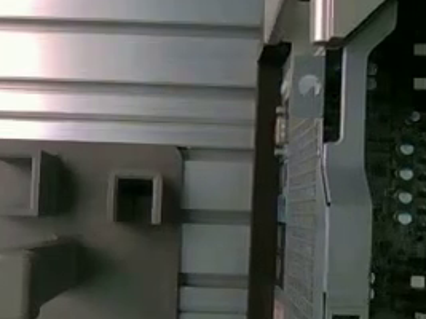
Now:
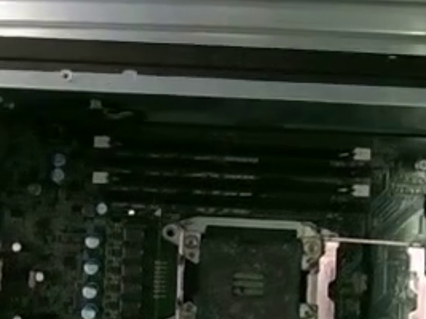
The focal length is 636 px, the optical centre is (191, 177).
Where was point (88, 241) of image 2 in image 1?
[403, 149]
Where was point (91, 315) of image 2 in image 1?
[408, 219]
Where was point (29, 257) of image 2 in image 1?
hidden
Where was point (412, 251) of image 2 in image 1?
out of view
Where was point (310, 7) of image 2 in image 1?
out of view
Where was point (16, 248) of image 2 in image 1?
hidden
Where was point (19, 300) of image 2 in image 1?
hidden
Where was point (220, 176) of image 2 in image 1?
out of view
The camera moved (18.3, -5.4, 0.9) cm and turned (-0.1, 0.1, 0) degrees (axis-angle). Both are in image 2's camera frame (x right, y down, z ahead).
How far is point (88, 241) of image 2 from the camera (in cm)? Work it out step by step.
Match in image 1: (403, 149)
Lens distortion: small
Corrected for the turn = (403, 149) rotated by (0.1, -0.1, 0) degrees = (402, 148)
Disparity in x = 402 - 88 = 314 px
Pixels from centre = 402 - 191 = 211 px
Depth = (focal length × move right - pixels from centre × move ahead) / disparity = (636 × 18.3 - 211 × 0.9) / 314 = (11638.8 - 189.9) / 314 = 11448.9 / 314 = 36.5 cm
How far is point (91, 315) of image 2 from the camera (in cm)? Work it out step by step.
Match in image 1: (408, 219)
Lens distortion: small
Corrected for the turn = (408, 219) rotated by (0.1, -0.1, 0) degrees = (407, 218)
Disparity in x = 407 - 91 = 316 px
Pixels from centre = 407 - 191 = 216 px
Depth = (focal length × move right - pixels from centre × move ahead) / disparity = (636 × 18.3 - 216 × 0.9) / 316 = (11638.8 - 194.4) / 316 = 11444.4 / 316 = 36.2 cm
